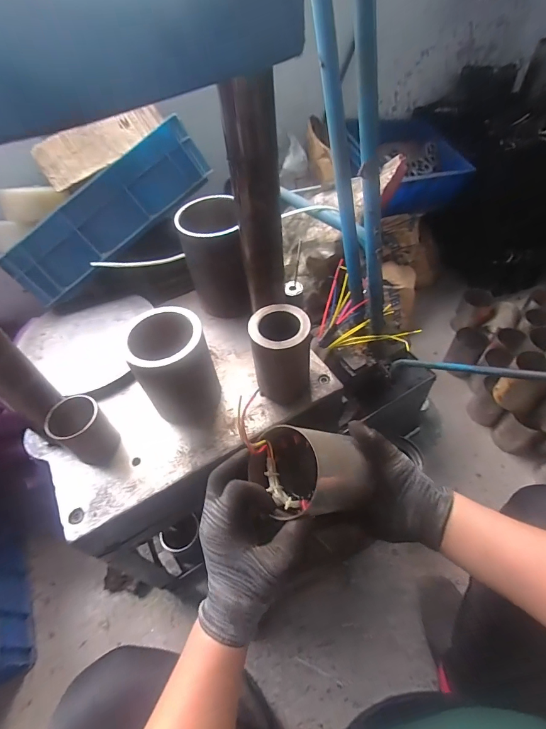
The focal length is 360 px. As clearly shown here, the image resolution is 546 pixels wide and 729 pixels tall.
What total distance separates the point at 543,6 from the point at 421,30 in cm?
48.0

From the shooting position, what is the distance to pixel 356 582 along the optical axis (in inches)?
31.79

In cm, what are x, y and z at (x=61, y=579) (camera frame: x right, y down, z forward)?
(-48.9, 49.6, 83.4)

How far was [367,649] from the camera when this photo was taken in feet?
2.403

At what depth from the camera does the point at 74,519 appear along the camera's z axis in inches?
19.60

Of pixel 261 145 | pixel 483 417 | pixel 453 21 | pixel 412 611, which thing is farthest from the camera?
pixel 453 21

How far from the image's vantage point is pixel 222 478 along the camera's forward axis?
14.99 inches

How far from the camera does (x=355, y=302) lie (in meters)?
0.731

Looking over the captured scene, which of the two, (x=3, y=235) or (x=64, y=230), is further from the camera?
(x=3, y=235)

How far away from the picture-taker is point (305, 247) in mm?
819

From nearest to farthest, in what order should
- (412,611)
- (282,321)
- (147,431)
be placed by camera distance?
1. (282,321)
2. (147,431)
3. (412,611)

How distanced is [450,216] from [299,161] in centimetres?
53.4

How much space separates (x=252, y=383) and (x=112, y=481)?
263 millimetres

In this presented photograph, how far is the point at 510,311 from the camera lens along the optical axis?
3.646ft

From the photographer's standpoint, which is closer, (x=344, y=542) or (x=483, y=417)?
(x=344, y=542)

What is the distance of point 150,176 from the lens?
0.681 m

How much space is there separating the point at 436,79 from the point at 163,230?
117.5 cm

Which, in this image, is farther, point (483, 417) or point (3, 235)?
point (483, 417)

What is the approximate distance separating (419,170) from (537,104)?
1.605 ft

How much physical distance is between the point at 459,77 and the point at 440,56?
0.321 ft

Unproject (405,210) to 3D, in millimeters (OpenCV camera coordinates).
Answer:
(414, -481, 1130)

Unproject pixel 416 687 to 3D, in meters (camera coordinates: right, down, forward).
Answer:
(0.274, 0.615, 0.689)

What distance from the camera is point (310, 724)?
0.666 m
